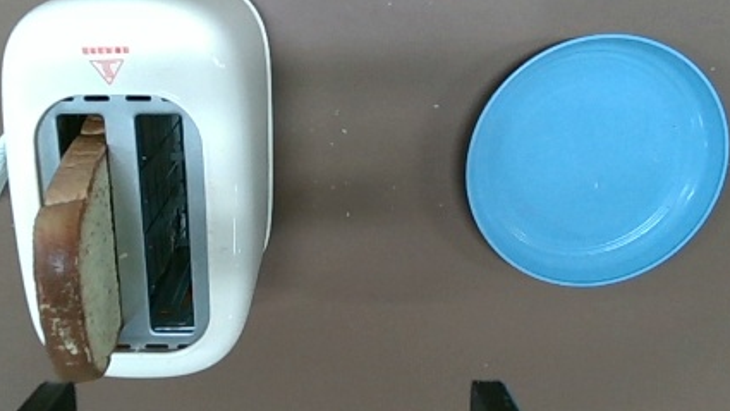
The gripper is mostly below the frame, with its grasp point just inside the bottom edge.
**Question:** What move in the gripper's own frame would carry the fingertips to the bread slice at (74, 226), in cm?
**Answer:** left 10.0 centimetres / up 1.3 centimetres / forward 13.6 centimetres

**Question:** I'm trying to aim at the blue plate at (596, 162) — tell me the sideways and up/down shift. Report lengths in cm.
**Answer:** right 22.7 centimetres / up 1.6 centimetres

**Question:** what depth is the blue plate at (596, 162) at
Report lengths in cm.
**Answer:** 51.8 centimetres

